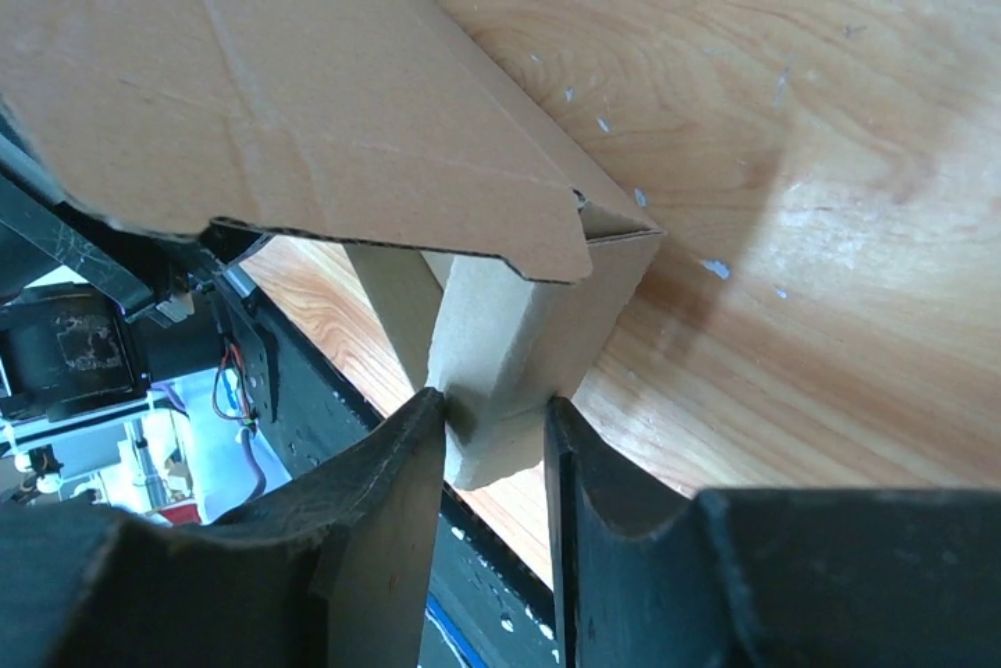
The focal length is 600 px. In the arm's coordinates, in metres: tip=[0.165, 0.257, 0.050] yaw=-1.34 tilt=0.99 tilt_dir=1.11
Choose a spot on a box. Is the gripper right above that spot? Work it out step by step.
Box: at (312, 118)
Spot straight below the gripper: (493, 402)
Error right in the image: about 0.018 m, after correcting for the viewing angle (in raw pixels, the point is left of the landing spot)
Error up in the image: about 0.066 m
Image right, in the arm's axes = (cos(yaw), sin(yaw)) = (cos(-1.34), sin(-1.34)) = (0.229, -0.973)
Image up, in the arm's axes = (-sin(yaw), cos(yaw)) = (0.973, 0.229)
Move = error right * image right + error up * image up = 0.018 * (0.229, -0.973) + 0.066 * (0.973, 0.229) = (0.068, -0.002) m
New position = tip + move = (0.165, 0.257) + (0.068, -0.002) = (0.233, 0.255) m
Distance to move = sqrt(0.068^2 + (-0.002)^2) = 0.068 m
Lined up (within 0.02 m)? 0.068 >= 0.02, so no
